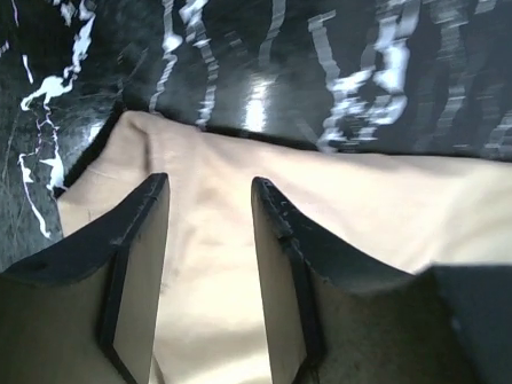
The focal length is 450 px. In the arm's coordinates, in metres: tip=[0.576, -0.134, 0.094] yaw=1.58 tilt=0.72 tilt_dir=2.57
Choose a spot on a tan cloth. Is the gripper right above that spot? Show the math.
Tan cloth: pixel (214, 308)
Where the gripper would land: (153, 136)
Error right in the image ~ 0.039 m
Error up in the image ~ -0.116 m
Image right, in the arm's axes = (cos(yaw), sin(yaw)) = (cos(1.58), sin(1.58)) = (-0.009, 1.000)
Image up, in the arm's axes = (-sin(yaw), cos(yaw)) = (-1.000, -0.009)
Move = error right * image right + error up * image up = 0.039 * (-0.009, 1.000) + (-0.116) * (-1.000, -0.009) = (0.116, 0.040) m
New position = tip + move = (0.576, -0.134) + (0.116, 0.040) = (0.692, -0.094) m
Length of the move = sqrt(0.116**2 + 0.040**2) = 0.123 m
Lined up (within 0.02 m)? 0.123 >= 0.02, so no
